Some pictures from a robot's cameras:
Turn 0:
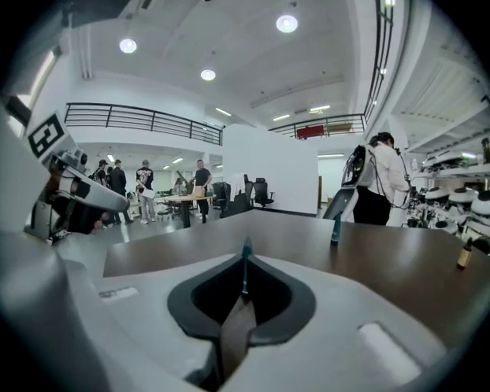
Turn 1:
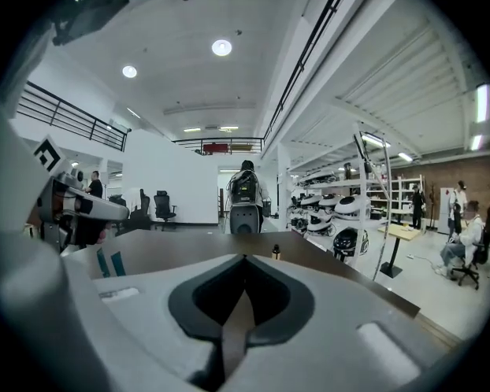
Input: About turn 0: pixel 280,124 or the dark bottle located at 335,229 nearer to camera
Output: That's the dark bottle located at 335,229.
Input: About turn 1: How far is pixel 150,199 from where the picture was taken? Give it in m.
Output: It's 3.36 m away.
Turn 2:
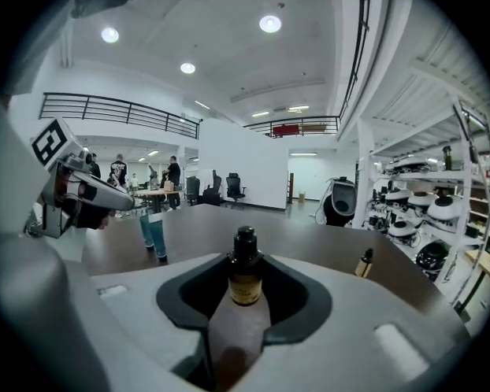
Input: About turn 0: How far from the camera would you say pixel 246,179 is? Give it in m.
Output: Around 2.26 m.
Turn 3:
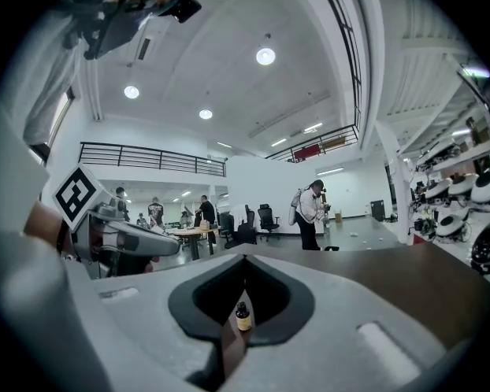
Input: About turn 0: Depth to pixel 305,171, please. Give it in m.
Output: About 3.20 m from the camera.
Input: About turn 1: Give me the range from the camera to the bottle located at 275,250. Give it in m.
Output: Roughly 0.40 m.
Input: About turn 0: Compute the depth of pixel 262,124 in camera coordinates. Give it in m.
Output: It's about 7.59 m away.
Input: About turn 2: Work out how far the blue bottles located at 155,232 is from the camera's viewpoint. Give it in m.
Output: Roughly 0.24 m.
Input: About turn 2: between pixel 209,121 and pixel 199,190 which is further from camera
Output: Pixel 209,121 is further.
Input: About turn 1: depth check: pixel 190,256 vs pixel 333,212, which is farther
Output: Pixel 333,212 is the farther one.
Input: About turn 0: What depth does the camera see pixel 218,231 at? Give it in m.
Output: Roughly 0.44 m from the viewpoint.
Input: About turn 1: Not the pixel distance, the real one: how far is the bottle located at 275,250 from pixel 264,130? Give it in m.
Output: roughly 7.38 m
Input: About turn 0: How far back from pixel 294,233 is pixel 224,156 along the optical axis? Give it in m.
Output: About 4.58 m further away.
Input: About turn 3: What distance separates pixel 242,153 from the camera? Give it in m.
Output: It's 7.71 m away.
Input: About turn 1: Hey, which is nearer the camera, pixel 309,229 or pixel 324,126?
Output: I'd say pixel 309,229.
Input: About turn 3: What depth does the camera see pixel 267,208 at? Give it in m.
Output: 3.97 m, roughly.
